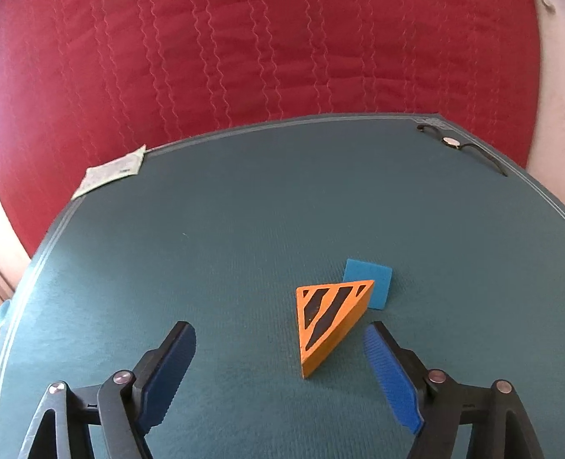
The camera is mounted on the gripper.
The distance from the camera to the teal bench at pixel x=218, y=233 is 222 millimetres.
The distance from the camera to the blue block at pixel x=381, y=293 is 147 millimetres.
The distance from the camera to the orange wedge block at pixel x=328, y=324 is 113 millimetres.
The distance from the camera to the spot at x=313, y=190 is 258 millimetres.
